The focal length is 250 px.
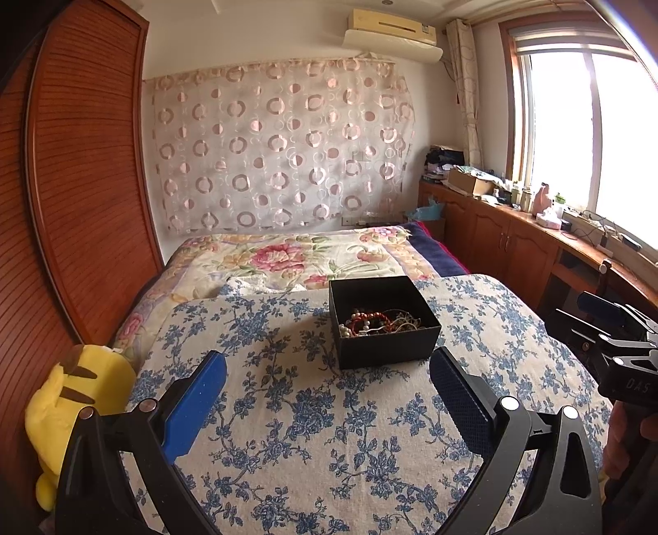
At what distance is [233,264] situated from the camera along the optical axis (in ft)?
3.91

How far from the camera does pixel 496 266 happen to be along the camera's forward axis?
1.40 metres

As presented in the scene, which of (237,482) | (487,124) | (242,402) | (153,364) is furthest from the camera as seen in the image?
(487,124)

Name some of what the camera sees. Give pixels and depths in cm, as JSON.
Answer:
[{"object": "open black box", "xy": [384, 350], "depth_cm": 29.3}, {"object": "blue-flowered cloth", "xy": [312, 444], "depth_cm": 21.7}, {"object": "jewelry", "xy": [380, 321], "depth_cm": 34.8}]

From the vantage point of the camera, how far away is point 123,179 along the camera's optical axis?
0.78m

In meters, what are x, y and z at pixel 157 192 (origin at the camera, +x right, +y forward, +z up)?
(-1.502, 1.756, 0.768)

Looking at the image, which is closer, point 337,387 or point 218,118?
point 337,387

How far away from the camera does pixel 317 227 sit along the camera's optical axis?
7.342 feet

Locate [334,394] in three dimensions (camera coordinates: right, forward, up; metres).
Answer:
(0.007, 0.273, -0.133)

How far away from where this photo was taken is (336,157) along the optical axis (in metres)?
1.96

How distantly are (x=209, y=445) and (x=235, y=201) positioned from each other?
2.07 m

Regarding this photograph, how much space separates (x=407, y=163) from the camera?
2069 millimetres

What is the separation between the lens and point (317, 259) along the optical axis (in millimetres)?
1220

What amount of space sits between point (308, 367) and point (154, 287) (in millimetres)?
933

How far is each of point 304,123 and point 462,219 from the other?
1.46 m

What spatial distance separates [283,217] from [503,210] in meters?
1.72

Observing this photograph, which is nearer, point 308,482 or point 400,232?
point 308,482

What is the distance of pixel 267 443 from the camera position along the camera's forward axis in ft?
0.71
